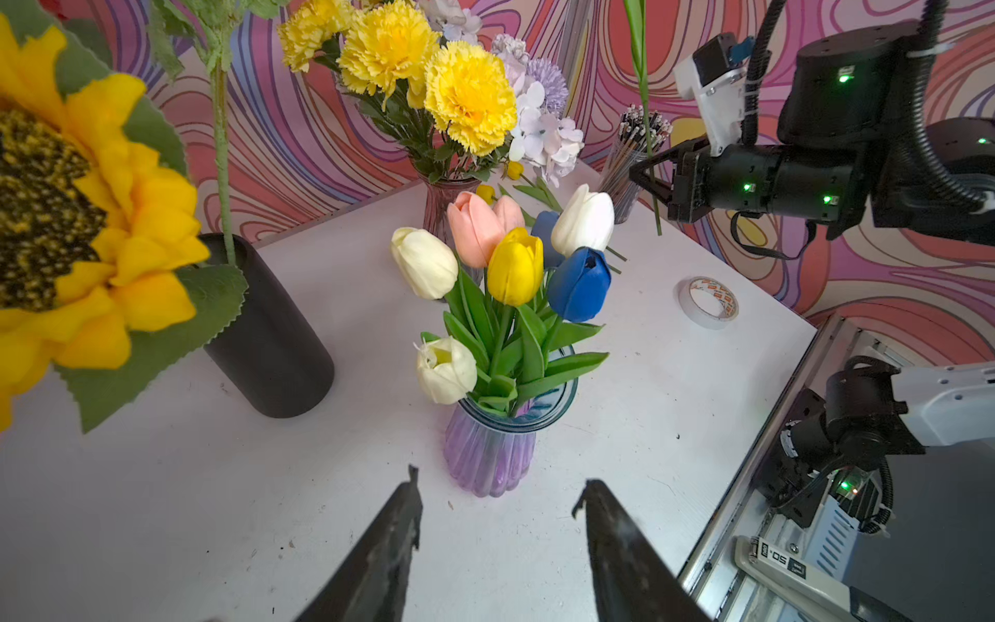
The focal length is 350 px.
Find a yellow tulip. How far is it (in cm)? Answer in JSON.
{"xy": [516, 260], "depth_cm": 19.1}
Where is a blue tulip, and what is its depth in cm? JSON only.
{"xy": [582, 279], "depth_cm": 18.2}
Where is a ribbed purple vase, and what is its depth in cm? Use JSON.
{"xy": [488, 448], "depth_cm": 31.8}
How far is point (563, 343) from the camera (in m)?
0.242
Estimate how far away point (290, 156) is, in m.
0.556
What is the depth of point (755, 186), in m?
0.311
